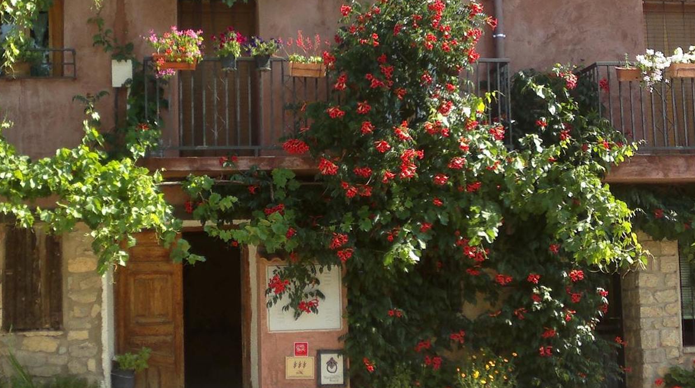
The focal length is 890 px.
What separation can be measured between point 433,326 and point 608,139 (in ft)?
9.64

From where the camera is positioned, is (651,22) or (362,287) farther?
(651,22)

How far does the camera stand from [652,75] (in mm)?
10647

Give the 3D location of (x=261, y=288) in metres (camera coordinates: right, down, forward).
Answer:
(-0.99, 1.08, 10.04)

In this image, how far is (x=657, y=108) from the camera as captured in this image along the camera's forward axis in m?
11.7

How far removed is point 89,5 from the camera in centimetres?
1029

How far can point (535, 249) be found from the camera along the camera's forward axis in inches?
405

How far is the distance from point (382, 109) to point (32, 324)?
4.66m

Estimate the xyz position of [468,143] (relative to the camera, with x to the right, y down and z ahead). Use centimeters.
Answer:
(124, -52, 930)

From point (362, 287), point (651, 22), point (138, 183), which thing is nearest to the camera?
point (138, 183)

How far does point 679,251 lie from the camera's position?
11.3 metres

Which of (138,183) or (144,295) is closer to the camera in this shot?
(138,183)

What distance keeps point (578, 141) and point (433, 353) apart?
9.65 feet

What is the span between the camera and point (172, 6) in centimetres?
1053

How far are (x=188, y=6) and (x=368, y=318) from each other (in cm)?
446

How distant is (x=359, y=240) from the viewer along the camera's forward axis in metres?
9.77

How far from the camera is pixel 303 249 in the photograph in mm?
9599

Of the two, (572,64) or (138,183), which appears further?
(572,64)

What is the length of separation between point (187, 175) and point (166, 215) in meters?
1.13

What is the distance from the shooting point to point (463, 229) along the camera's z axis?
9.53 m

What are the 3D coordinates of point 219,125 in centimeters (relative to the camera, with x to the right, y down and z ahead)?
(-157, -83, 1073)

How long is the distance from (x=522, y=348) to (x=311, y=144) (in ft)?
10.9

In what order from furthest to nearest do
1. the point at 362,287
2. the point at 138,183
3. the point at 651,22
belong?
1. the point at 651,22
2. the point at 362,287
3. the point at 138,183
